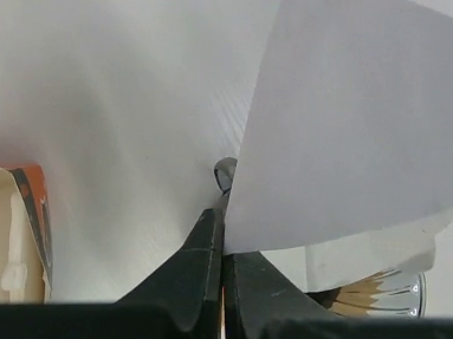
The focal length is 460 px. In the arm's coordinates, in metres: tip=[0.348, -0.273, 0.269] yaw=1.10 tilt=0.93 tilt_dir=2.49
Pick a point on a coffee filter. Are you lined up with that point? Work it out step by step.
Coffee filter: at (390, 129)
Where the gripper would land if it went straight down: (221, 225)
Offset right in the picture ≈ 0.044 m
Offset up in the picture ≈ 0.029 m
Picture right, in the arm's axes = (cos(yaw), sin(yaw)) = (cos(1.10), sin(1.10)) = (0.454, 0.891)
Picture up, in the arm's axes = (-sin(yaw), cos(yaw)) = (-0.891, 0.454)
Move = offset right * picture right + offset up * picture up = 0.044 * (0.454, 0.891) + 0.029 * (-0.891, 0.454) = (-0.006, 0.052) m
Target = tip + move = (0.348, -0.273) + (-0.006, 0.052) = (0.342, -0.221) m
Distance to move = sqrt((-0.006)^2 + 0.052^2) = 0.052 m
Lined up (within 0.02 m)? 0.052 >= 0.02, so no
